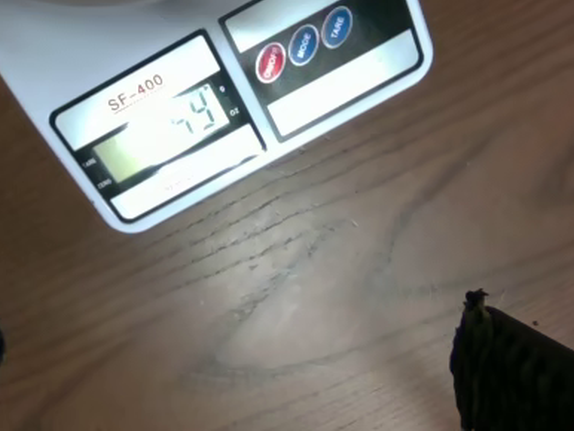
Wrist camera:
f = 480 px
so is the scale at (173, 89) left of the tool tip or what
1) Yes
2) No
1
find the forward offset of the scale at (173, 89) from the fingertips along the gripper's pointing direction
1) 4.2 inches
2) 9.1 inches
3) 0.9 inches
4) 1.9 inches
1
